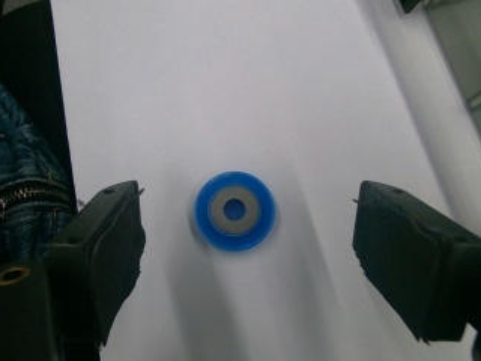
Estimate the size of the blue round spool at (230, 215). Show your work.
True size ≈ 2.8 cm
Endpoints: (207, 239), (262, 183)
Size in pixels = √((262 - 207)² + (239 - 183)²) = 78 px
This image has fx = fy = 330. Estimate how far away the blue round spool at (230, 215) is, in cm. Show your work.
Distance = focal length × true size / size in pixels = 330 × 2.8 / 78 = 11.8 cm
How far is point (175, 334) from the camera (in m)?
0.117
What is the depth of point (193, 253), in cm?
12.3
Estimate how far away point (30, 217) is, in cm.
17.2
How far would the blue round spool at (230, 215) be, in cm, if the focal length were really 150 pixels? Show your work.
Distance = focal length × true size / size in pixels = 150 × 2.8 / 78 = 5.4 cm
